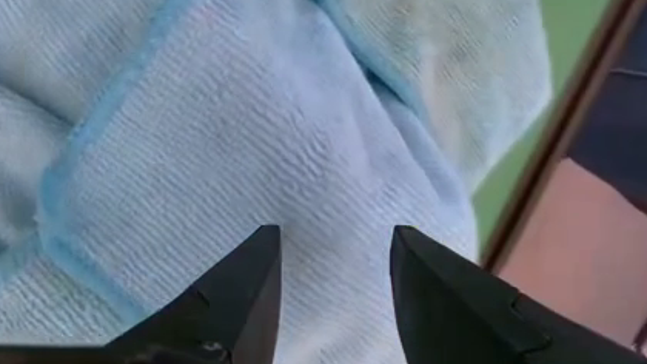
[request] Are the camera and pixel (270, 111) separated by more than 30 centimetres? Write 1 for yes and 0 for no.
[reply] 0
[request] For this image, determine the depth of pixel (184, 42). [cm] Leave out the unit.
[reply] 12.0
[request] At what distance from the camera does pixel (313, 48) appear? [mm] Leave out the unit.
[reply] 139
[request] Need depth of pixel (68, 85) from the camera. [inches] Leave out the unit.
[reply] 5.2
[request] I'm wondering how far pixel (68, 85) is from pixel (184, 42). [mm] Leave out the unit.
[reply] 39
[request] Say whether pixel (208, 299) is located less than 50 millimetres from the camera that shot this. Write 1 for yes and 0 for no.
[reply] 0
